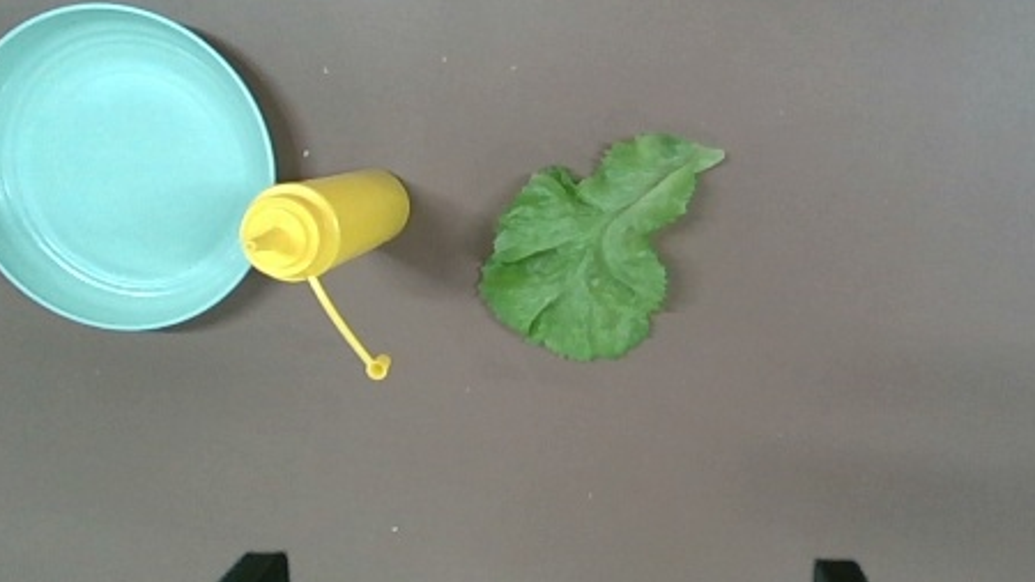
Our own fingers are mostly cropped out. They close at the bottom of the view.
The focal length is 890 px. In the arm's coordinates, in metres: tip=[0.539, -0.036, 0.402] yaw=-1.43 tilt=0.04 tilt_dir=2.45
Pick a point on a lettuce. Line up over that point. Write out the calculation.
Lettuce: pixel (594, 247)
Spot straight below the gripper: (613, 260)
Gap right in the picture ≈ -0.012 m
Gap up in the picture ≈ 0.009 m
Picture right, in the arm's axes = (cos(yaw), sin(yaw)) = (cos(-1.43), sin(-1.43)) = (0.140, -0.990)
Picture up, in the arm's axes = (-sin(yaw), cos(yaw)) = (0.990, 0.140)
Move = gap right * picture right + gap up * picture up = -0.012 * (0.140, -0.990) + 0.009 * (0.990, 0.140) = (0.007, 0.013) m
New position = tip + move = (0.539, -0.036) + (0.007, 0.013) = (0.546, -0.023) m
Distance to move = sqrt(0.007^2 + 0.013^2) = 0.015 m
Lined up before the move (within 0.02 m)? 0.015 < 0.02, so yes
